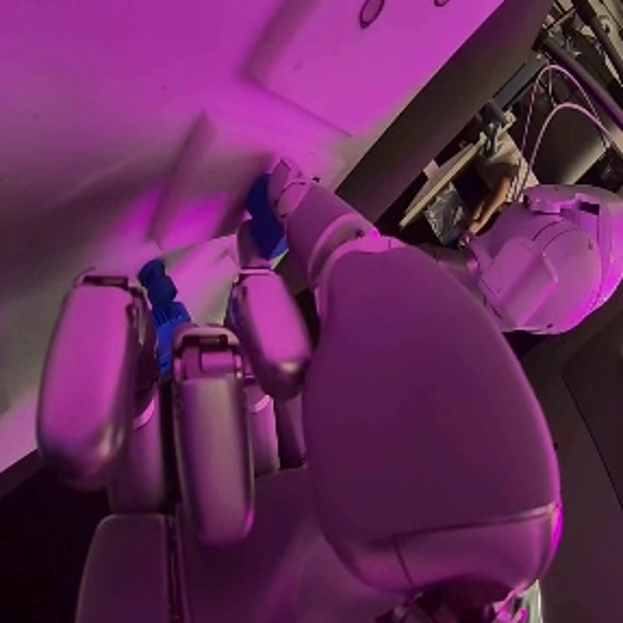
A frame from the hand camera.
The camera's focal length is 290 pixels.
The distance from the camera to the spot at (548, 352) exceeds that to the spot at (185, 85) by 2257 mm.
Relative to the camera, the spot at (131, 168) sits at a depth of 75 mm.
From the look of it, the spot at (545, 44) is 346 mm from the camera.
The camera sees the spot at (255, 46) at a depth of 74 mm.
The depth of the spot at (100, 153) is 63 mm.
